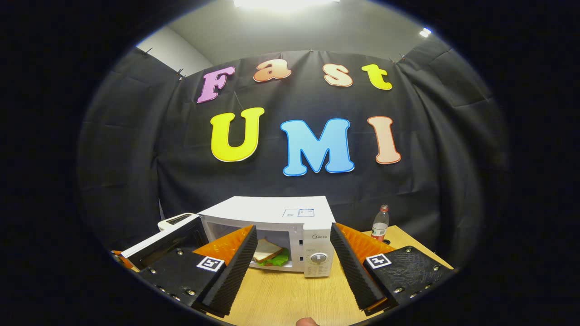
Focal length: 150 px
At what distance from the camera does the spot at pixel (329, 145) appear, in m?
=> 0.675
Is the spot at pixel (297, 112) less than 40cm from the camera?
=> No
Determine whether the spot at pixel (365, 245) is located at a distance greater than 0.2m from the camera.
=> No
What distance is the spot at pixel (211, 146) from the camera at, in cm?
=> 69.8
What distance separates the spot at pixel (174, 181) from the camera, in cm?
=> 70.0
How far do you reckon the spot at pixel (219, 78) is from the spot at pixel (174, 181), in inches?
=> 33.4
